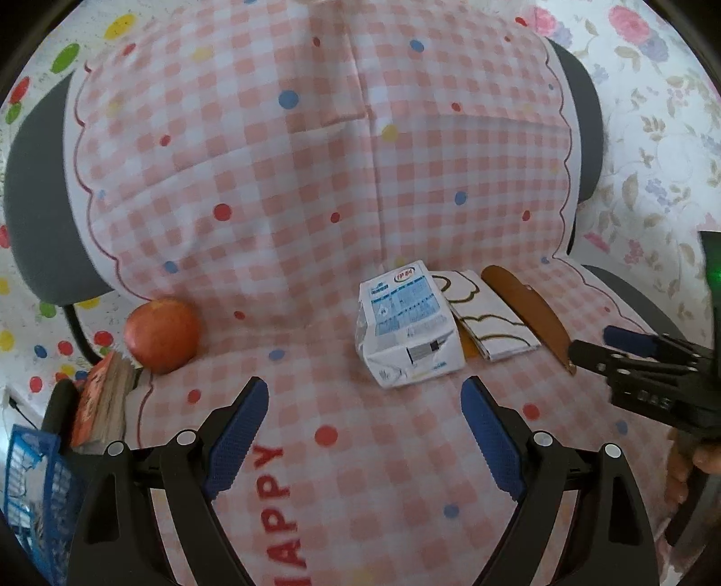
closer to camera (the crumpled milk carton at (408,327) vs the spot at pixel (593,240)): the crumpled milk carton at (408,327)
real distance the spot at pixel (267,97) to the crumpled milk carton at (408,327): 19.4 centimetres
distance from camera to the spot at pixel (228,210): 18.7 centimetres
distance from camera to the spot at pixel (435,435): 16.2 centimetres
